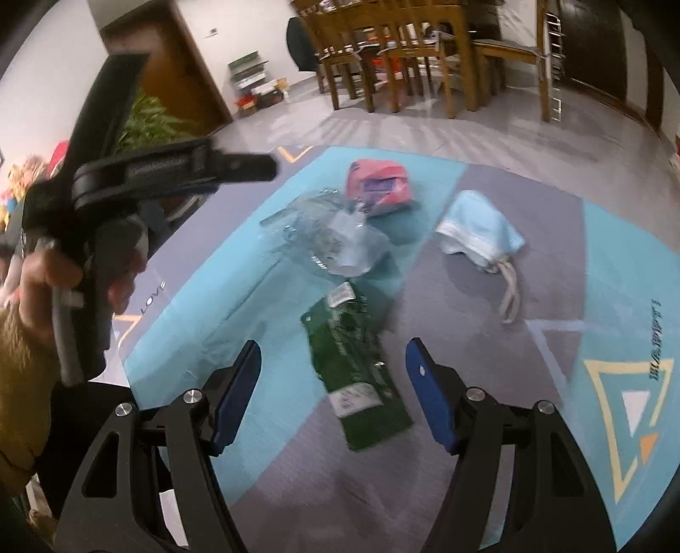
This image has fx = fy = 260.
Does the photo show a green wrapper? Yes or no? Yes.
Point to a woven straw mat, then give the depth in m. This image doesn't seem to have a woven straw mat in it.
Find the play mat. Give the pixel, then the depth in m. column 542, row 379, 0.14 m
